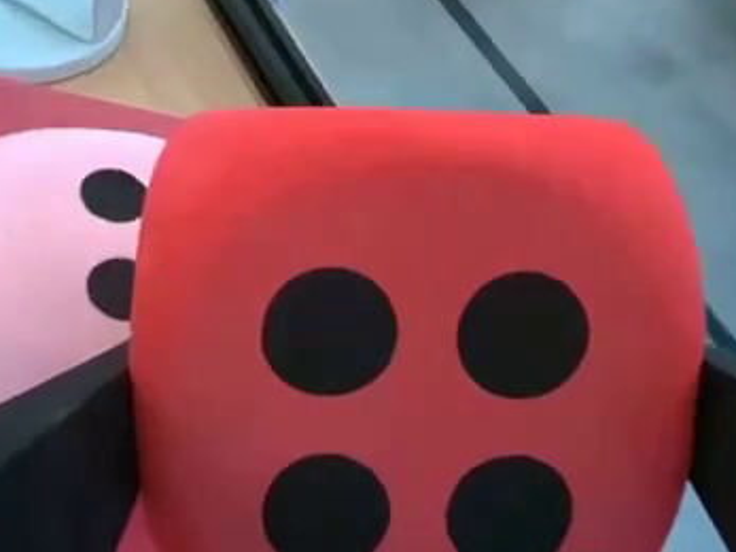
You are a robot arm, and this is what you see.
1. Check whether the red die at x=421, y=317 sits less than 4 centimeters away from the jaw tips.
yes
